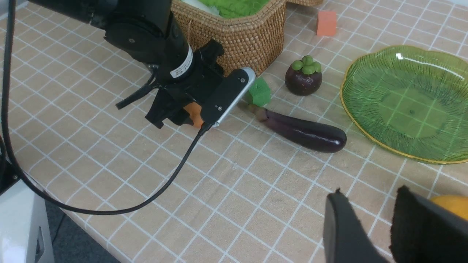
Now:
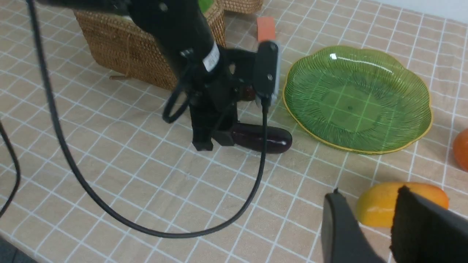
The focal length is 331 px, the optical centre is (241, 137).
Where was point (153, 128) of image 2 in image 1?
hidden
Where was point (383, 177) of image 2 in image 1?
[444, 189]
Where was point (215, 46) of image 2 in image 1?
moved
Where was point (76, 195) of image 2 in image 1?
[127, 173]
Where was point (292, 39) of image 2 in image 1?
[354, 35]
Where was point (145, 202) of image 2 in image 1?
[191, 187]
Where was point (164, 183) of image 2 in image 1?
[211, 170]
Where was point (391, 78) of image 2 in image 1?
[460, 84]
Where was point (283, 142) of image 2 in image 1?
[337, 142]
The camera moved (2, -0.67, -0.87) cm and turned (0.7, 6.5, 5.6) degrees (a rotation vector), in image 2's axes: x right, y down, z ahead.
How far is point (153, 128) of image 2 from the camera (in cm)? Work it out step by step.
Match in image 1: hidden, so can't triangulate
Depth by eye ≈ 58.1 cm
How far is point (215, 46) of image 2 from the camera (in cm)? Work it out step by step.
Match in image 1: it moved, so can't triangulate
Depth by eye ≈ 35.6 cm
